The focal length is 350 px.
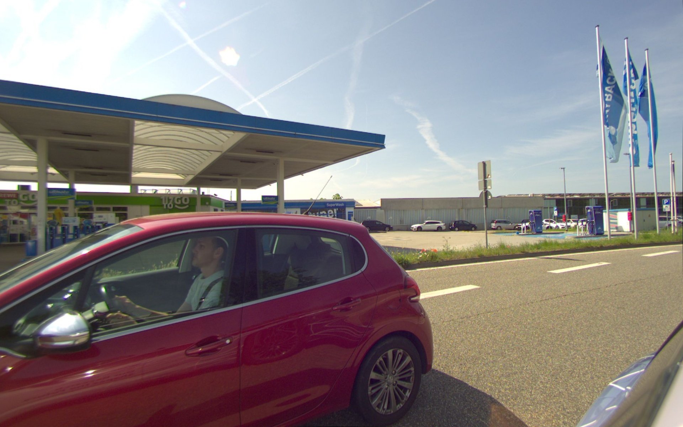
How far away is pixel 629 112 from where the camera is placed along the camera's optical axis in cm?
1711

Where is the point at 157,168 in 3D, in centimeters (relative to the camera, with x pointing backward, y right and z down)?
(-2898, -1475, -325)

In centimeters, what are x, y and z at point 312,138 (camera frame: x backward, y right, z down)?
(-1585, -111, -304)

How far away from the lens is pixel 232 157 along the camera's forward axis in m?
19.9

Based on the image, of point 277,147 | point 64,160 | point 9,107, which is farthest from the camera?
point 64,160

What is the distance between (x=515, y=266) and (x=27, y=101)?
15.0m

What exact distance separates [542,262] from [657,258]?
13.1 ft

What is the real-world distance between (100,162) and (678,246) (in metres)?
28.3

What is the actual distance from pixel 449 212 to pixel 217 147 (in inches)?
1584

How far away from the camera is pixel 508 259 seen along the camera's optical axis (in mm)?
10693

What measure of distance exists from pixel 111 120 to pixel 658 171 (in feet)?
84.8

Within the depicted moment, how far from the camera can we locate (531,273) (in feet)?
27.2

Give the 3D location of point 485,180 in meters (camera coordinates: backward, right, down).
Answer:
(-12.09, 5.08, -0.97)

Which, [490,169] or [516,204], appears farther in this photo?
[516,204]

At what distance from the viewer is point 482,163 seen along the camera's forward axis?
12242 mm

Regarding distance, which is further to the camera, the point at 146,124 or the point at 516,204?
the point at 516,204

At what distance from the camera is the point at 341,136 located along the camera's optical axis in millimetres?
16535

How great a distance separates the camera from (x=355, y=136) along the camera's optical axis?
16.9 metres

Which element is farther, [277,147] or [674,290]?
[277,147]

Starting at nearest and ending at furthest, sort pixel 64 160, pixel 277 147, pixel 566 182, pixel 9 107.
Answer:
pixel 9 107, pixel 277 147, pixel 64 160, pixel 566 182

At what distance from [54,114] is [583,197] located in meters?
61.6

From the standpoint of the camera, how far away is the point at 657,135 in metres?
19.5

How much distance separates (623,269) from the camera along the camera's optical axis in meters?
8.91
